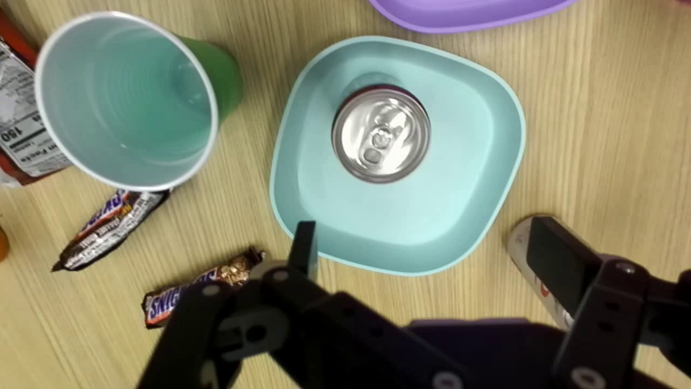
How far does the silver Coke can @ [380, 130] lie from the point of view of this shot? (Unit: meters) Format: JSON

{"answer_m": 0.218}

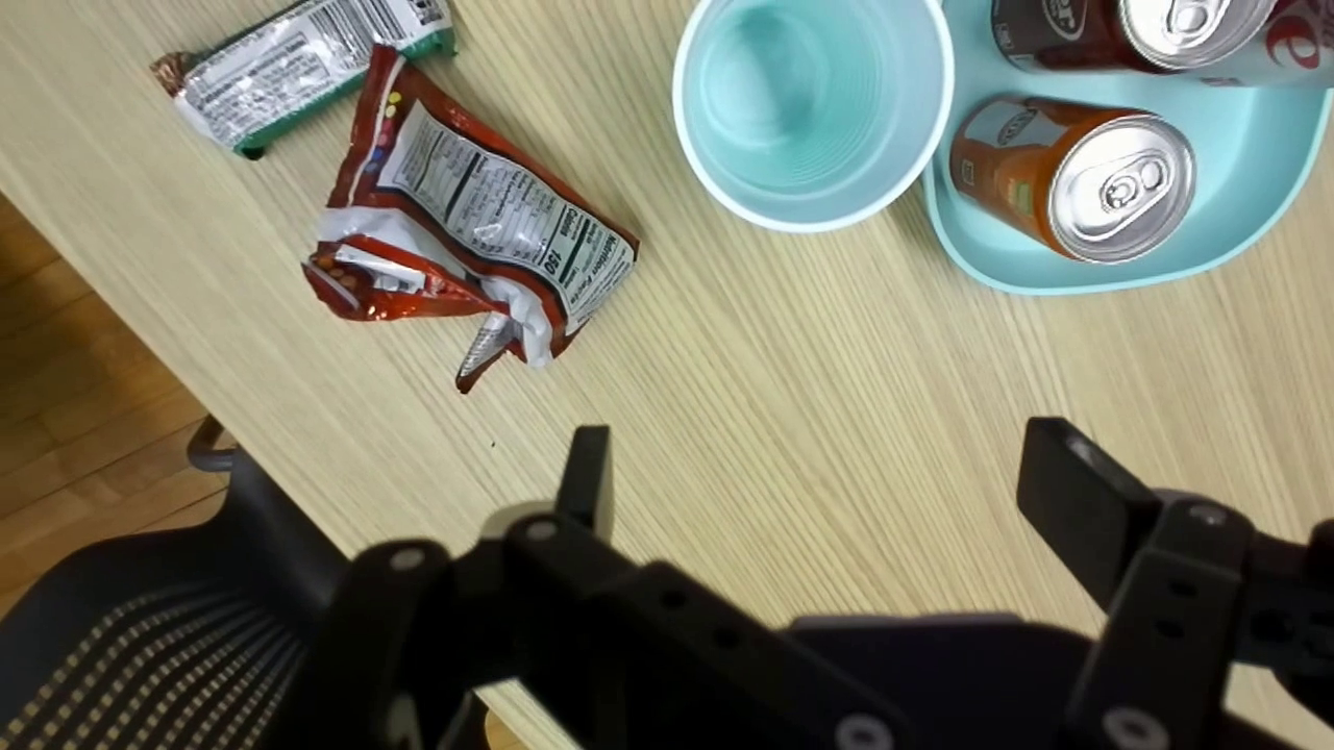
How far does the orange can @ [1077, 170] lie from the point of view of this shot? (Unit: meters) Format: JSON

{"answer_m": 0.276}

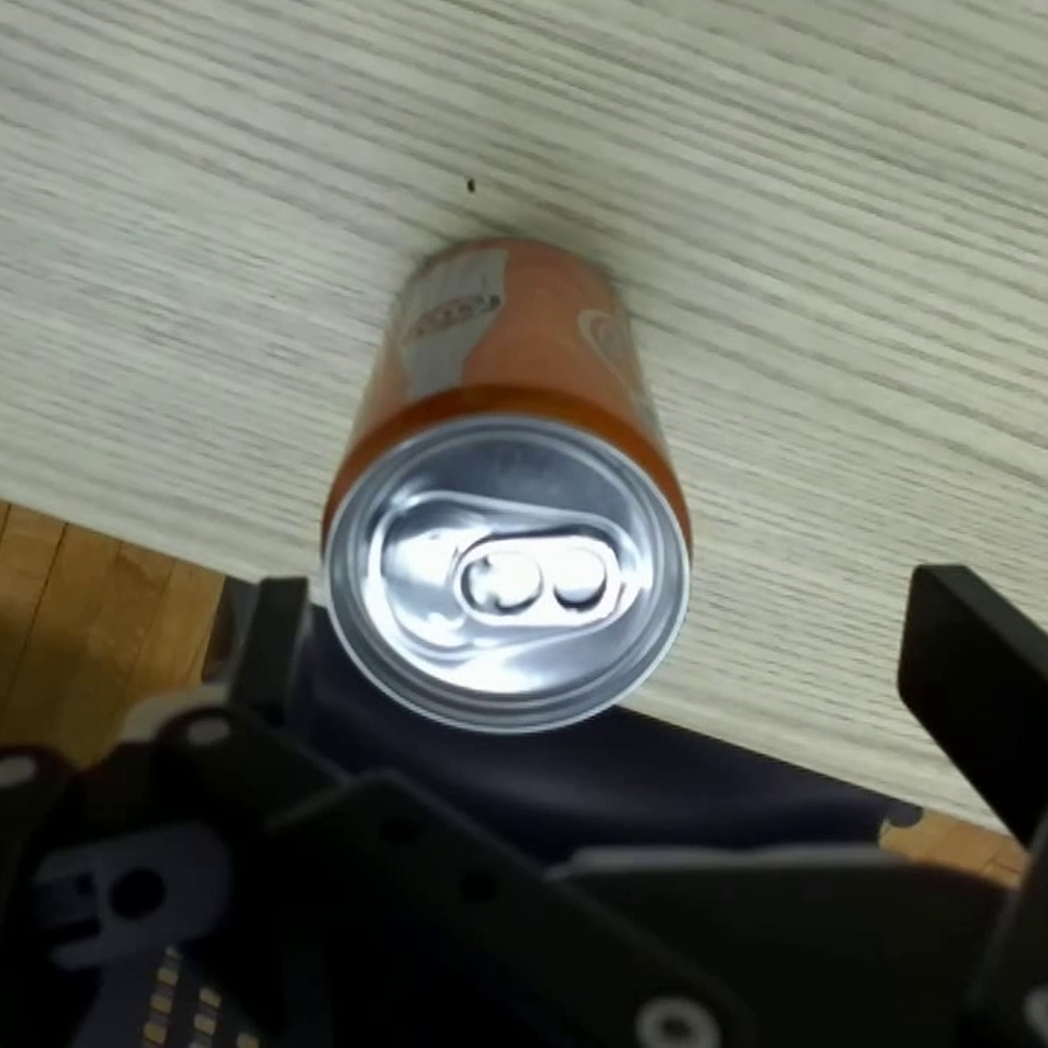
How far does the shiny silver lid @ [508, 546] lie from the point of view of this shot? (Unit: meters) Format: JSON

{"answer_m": 0.160}

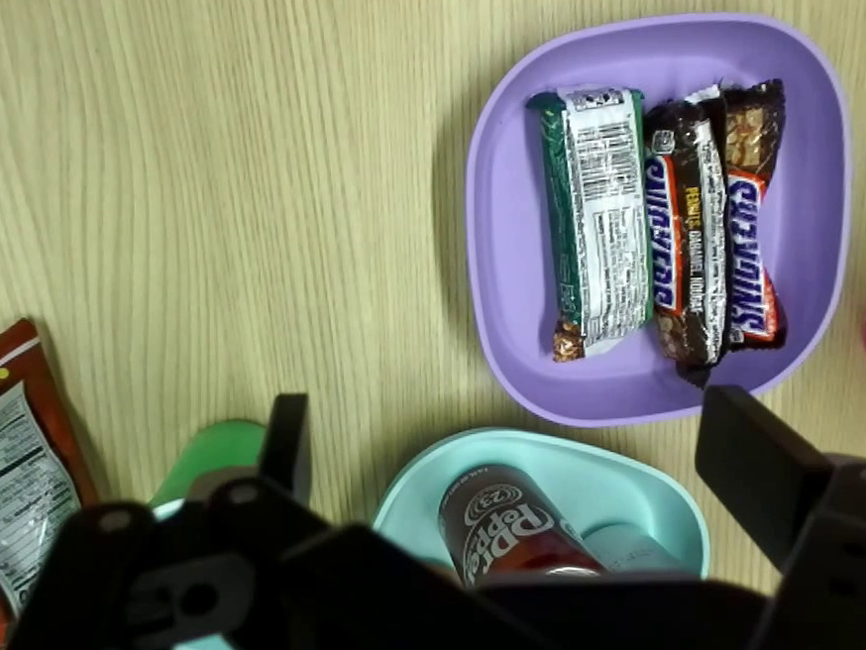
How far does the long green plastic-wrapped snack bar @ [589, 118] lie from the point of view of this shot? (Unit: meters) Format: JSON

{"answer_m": 0.321}

